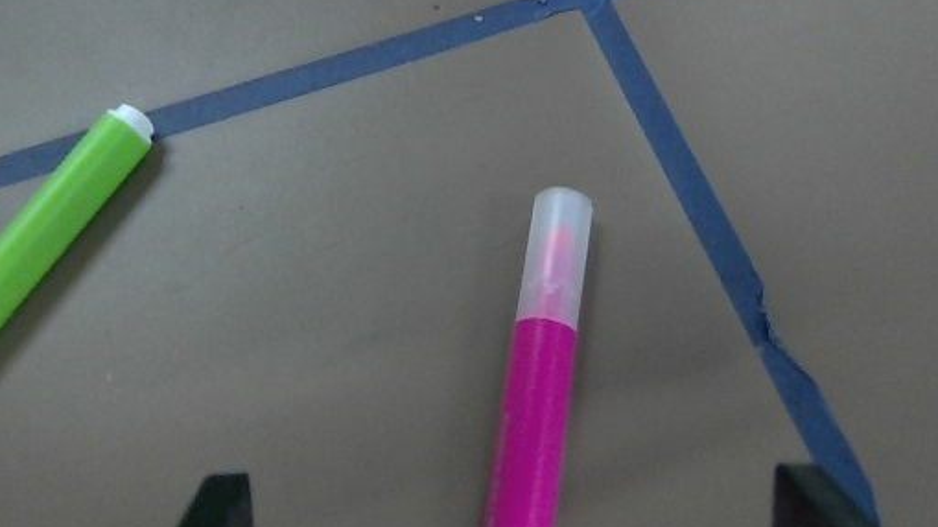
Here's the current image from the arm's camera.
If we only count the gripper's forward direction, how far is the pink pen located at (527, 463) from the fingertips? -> 3.6 cm
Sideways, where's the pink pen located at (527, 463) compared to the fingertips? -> 0.7 cm right
